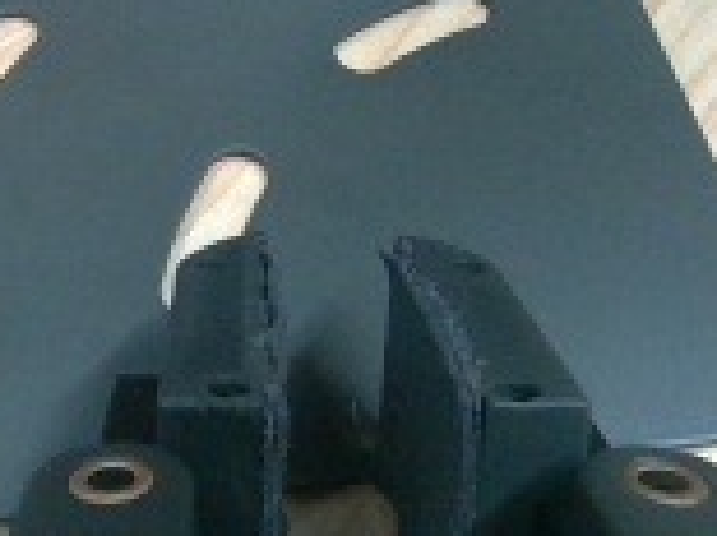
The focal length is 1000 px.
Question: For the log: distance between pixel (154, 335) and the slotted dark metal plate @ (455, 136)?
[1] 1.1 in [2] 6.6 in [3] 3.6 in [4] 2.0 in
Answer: 4

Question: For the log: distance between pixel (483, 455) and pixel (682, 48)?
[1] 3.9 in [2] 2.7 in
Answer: 1

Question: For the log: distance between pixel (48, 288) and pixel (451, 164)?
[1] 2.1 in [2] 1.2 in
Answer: 1

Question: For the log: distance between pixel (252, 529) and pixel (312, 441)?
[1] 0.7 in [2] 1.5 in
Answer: 2

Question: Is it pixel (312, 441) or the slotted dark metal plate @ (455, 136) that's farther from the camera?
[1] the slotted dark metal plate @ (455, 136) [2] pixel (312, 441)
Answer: 1

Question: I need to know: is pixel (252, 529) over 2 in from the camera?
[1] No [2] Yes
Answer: 2

